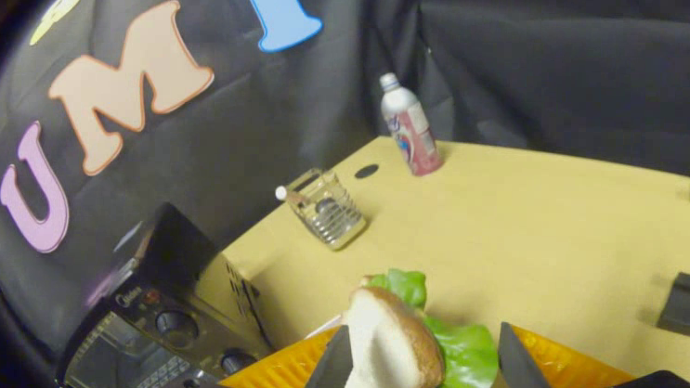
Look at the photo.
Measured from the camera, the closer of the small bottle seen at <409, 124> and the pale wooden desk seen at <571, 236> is the pale wooden desk.
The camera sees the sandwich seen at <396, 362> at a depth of 122mm.
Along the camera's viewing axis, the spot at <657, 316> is 122mm out.
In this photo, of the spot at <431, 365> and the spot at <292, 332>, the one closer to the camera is the spot at <431, 365>.
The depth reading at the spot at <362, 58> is 755mm.
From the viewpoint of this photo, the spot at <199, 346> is 203mm away.
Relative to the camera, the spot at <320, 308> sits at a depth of 330mm.
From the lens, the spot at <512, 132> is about 843mm away.
